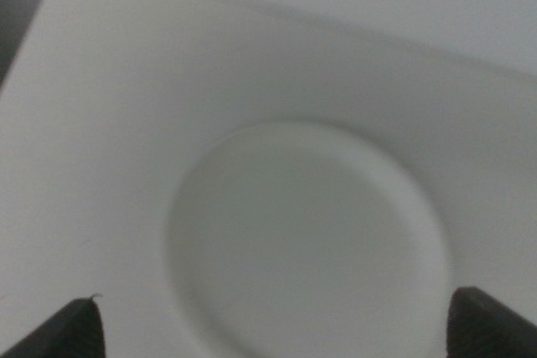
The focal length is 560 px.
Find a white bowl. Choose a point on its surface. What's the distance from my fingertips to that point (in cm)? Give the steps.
Where the fingertips would meet: pixel (276, 335), depth ≈ 11.9 cm
White bowl: pixel (305, 257), depth ≈ 39.2 cm
Forward = object depth - fingertip depth = 39.2 - 11.9 = 27.3 cm
Right of the fingertips ≈ 2.9 cm
Down from the fingertips ≈ 1.7 cm
Total distance = √(forward² + right² + down²) = √(27.3² + 2.9² + 1.7²) = 27.5 cm
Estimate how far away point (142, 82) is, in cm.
43.5
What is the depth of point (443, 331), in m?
0.388
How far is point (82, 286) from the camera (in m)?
0.357
